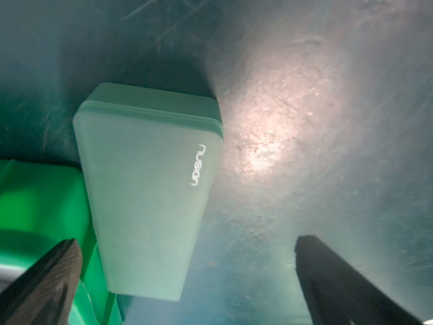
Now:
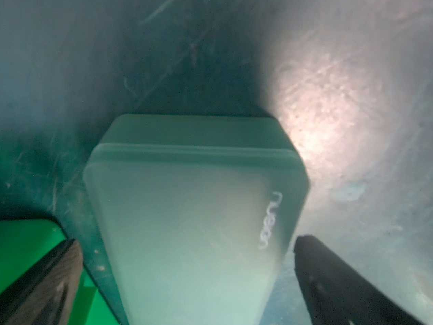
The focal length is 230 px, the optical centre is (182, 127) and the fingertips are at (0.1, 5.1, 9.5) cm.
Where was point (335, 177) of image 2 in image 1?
[256, 147]
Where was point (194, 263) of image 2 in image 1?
[148, 195]
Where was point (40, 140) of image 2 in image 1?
[37, 94]
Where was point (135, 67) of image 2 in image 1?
[115, 49]
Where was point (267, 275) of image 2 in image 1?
[198, 206]
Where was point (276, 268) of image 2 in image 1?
[204, 201]
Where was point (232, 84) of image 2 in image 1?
[184, 70]
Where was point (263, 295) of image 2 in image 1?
[196, 224]
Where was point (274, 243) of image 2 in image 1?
[202, 182]
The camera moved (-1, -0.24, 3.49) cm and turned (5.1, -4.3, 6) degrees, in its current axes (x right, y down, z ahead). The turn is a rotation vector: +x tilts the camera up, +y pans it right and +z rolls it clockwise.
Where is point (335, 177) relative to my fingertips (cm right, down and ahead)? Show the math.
In image 1: (256, 147)
Lens distortion: small
Corrected for the turn = (256, 147) rotated by (-5.1, 4.3, -6) degrees = (279, 160)
Parallax in x = 279 - 335 = -56 px
Pixels from centre = 279 - 182 = 97 px
Depth = (focal length * move right - pixels from centre * move ahead) / parallax = (230 * (-1) - 97 * 3.49) / (-56) = (-230 - 338.53) / (-56) = -568.53 / (-56) = 10.2 cm
Right of the camera = (x - centre x) * depth / focal length = (335 - 182) * 10.2 / 230 = 6.8 cm
Down from the camera = (y - centre y) * depth / focal length = (177 - 127) * 10.2 / 230 = 2.2 cm
From the fingertips = (right, down, depth) - fingertips = (6.8, 2.2, 10.2) - (0.1, 5.1, 9.5) = (6.7, -2.9, 0.7) cm
Between the fingers? no
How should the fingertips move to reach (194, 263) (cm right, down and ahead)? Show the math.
In image 1: (148, 195)
Lens distortion: small
Corrected for the turn = (148, 195) rotated by (-5.1, 4.3, -6) degrees = (173, 220)
Parallax in y = 220 - 263 = -43 px
Pixels from centre = 220 - 127 = 93 px
Depth = (focal length * move down - pixels from centre * move ahead) / parallax = (230 * (-0.24) - 93 * 3.49) / (-43) = (-55.2 - 324.57) / (-43) = -379.77 / (-43) = 8.8 cm
Right of the camera ~ 0.5 cm
Down from the camera ~ 4.9 cm
From the fingertips = (right, down, depth) - fingertips = (0.5, 4.9, 8.8) - (0.1, 5.1, 9.5) = (0.4, -0.2, -0.7) cm
Between the fingers? yes
